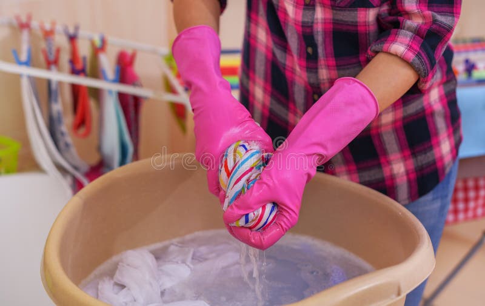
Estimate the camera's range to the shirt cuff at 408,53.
around 100.4 cm
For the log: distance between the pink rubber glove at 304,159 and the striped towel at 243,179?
around 8.1 cm
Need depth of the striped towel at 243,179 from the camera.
around 99.5 cm
